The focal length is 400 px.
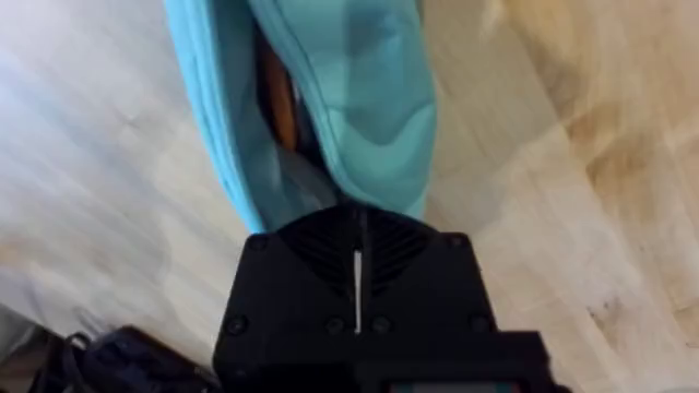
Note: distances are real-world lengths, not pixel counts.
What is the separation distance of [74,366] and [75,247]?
135 mm

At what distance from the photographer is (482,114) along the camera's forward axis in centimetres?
24.0

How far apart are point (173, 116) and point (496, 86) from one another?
19.3 cm

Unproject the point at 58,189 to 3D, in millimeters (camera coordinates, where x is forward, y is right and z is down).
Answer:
(276, -205, -1)

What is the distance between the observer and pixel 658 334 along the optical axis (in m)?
0.357

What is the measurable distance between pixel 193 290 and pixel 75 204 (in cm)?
10.9

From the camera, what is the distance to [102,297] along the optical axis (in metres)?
0.340

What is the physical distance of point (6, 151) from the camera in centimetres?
25.9

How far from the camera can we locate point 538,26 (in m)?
0.211

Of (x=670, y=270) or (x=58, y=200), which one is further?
(x=670, y=270)

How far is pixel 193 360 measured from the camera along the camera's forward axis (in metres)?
0.388

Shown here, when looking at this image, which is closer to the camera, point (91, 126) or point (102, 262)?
point (91, 126)

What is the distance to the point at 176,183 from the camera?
0.892ft

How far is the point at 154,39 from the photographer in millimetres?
218

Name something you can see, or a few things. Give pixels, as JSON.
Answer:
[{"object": "bag", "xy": [371, 98]}]

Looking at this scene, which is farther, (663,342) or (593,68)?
(663,342)

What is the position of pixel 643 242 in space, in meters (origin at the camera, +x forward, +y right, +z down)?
(0.296, 0.215, 0.039)

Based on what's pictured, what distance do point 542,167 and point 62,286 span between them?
0.385m
